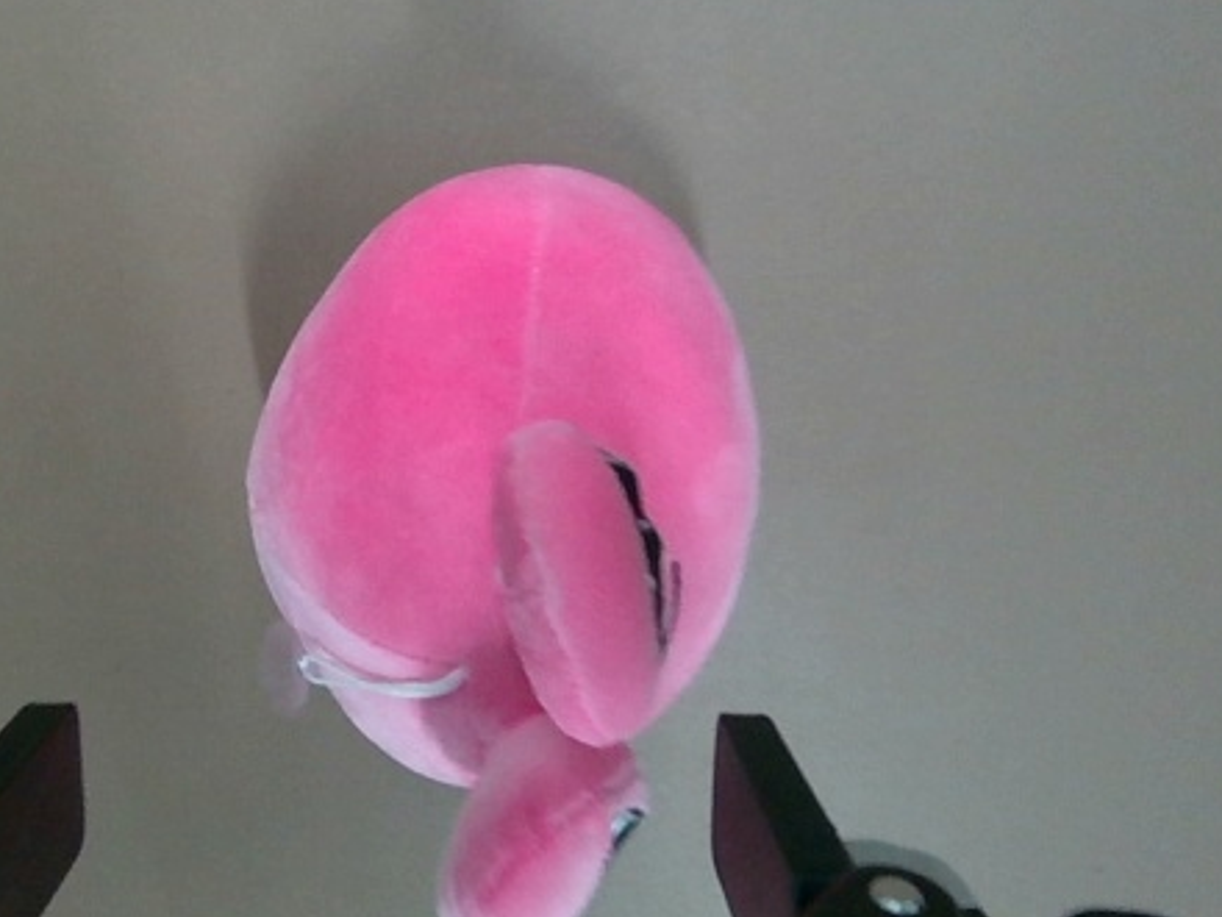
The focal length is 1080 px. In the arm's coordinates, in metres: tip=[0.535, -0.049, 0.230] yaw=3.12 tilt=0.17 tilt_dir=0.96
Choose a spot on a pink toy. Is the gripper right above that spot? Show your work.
Pink toy: pixel (554, 543)
Going straight down, the gripper lands at: (455, 564)
Gap right in the image ≈ 0.024 m
Gap up in the image ≈ 0.021 m
Image right, in the arm's axes = (cos(yaw), sin(yaw)) = (cos(3.12), sin(3.12)) = (-1.000, 0.022)
Image up, in the arm's axes = (-sin(yaw), cos(yaw)) = (-0.022, -1.000)
Move = gap right · image right + gap up · image up = 0.024 · (-1.000, 0.022) + 0.021 · (-0.022, -1.000) = (-0.024, -0.020) m
Goal = tip + move = (0.535, -0.049) + (-0.024, -0.020) = (0.511, -0.069) m
Distance to move = √((-0.024)² + (-0.020)²) = 0.031 m
Lined up (within 0.02 m)? 0.031 ≥ 0.02, so no
